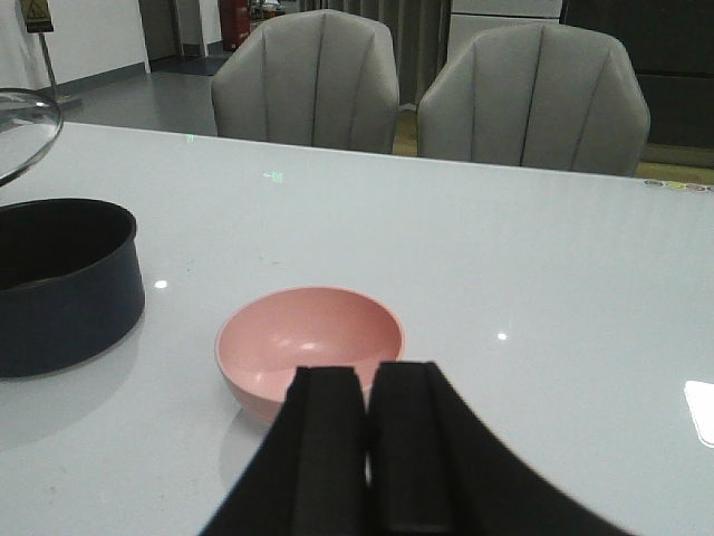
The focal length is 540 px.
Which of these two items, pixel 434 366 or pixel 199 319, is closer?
pixel 434 366

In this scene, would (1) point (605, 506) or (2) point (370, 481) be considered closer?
(2) point (370, 481)

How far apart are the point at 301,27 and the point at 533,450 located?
1.187 metres

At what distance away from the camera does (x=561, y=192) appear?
0.771 meters

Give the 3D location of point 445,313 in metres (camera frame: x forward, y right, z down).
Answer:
(0.516, 0.080, 0.054)

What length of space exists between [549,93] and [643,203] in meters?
0.525

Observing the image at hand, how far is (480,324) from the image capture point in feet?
1.641

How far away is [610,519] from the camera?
0.328 metres

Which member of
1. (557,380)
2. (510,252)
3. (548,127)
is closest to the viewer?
(557,380)

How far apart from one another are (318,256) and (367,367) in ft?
0.702

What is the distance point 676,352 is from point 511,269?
17.3 centimetres

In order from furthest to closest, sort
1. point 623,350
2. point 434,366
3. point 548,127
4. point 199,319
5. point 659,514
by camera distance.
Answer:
1. point 548,127
2. point 199,319
3. point 623,350
4. point 659,514
5. point 434,366

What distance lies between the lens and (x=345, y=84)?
129.9 cm

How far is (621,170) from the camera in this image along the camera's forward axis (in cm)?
109.2

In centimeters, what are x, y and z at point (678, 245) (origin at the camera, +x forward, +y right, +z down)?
(63.4, 36.5, -1.3)

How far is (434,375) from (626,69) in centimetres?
117.2

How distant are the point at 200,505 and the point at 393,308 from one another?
0.813 ft

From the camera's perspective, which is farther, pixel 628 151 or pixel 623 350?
pixel 628 151

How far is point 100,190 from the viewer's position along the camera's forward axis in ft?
2.591

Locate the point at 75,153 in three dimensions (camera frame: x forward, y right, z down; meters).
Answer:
(0.927, -0.481, -0.172)

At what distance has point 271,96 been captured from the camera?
4.413 ft

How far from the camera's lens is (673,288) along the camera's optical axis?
0.553 meters

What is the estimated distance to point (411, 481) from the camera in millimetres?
85
